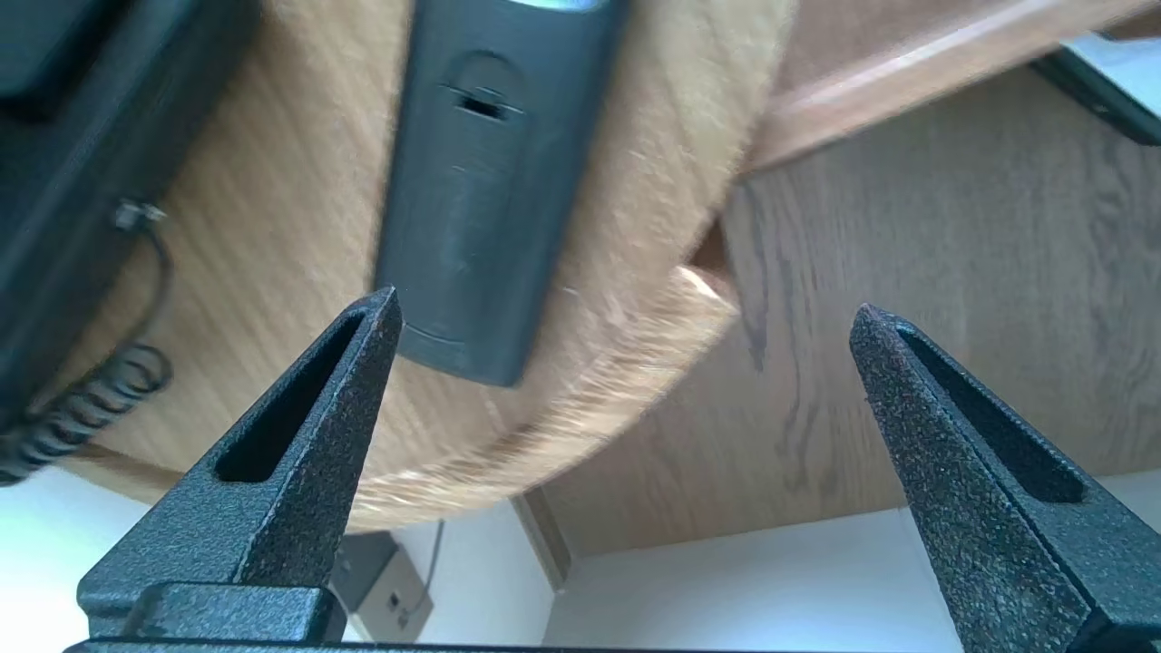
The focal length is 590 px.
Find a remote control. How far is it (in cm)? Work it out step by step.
Pixel: (480, 180)
Edge pixels: (394, 146), (573, 197)
Apparent span = sqrt((573 - 394)**2 + (197 - 146)**2) = 186 px
Actual span ~ 4.6 cm
Distance from the camera = focal length * actual span / apparent span = 590 * 4.6 / 186 = 14.6 cm
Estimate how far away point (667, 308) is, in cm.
16.8
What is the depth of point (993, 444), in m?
0.091
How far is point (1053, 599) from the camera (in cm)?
6.8
